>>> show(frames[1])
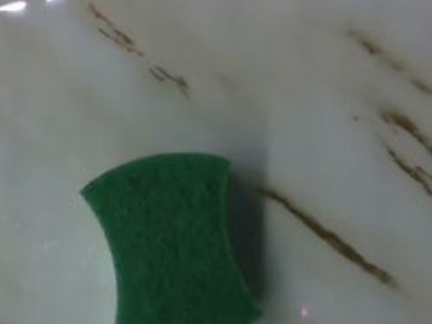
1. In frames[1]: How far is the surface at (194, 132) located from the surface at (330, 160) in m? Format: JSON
{"value_m": 0.075}
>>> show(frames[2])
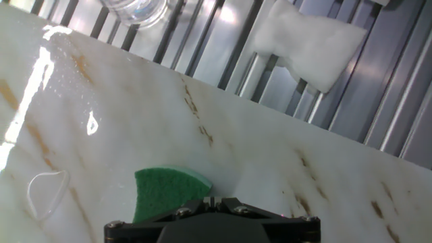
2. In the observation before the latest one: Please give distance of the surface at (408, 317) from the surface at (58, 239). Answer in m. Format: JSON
{"value_m": 0.194}
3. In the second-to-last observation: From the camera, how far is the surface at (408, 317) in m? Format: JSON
{"value_m": 0.443}
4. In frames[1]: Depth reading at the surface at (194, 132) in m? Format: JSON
{"value_m": 0.432}
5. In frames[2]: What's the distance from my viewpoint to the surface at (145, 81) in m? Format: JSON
{"value_m": 0.346}
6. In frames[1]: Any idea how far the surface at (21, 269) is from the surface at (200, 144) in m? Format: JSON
{"value_m": 0.119}
